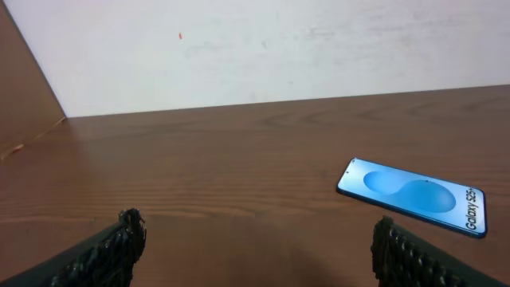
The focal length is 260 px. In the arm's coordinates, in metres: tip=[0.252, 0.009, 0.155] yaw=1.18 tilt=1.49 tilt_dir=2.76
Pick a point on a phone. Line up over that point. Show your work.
Phone: pixel (443, 202)
Where the gripper would land: below the picture
Error right in the picture ≈ 0.202 m
Error up in the picture ≈ 0.153 m
Picture right, in the arm's axes = (cos(yaw), sin(yaw)) = (cos(1.18), sin(1.18)) = (0.381, 0.925)
Picture up, in the arm's axes = (-sin(yaw), cos(yaw)) = (-0.925, 0.381)
Move = error right × picture right + error up × picture up = 0.202 × (0.381, 0.925) + 0.153 × (-0.925, 0.381) = (-0.065, 0.245) m
New position = tip + move = (0.252, 0.009) + (-0.065, 0.245) = (0.187, 0.254) m
Distance to move = √((-0.065)² + 0.245²) = 0.253 m
Lined up already (within 0.02 m)? 0.253 ≥ 0.02, so no
